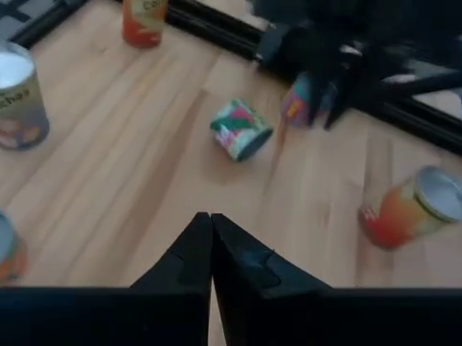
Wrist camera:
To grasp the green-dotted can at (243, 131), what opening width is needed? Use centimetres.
7
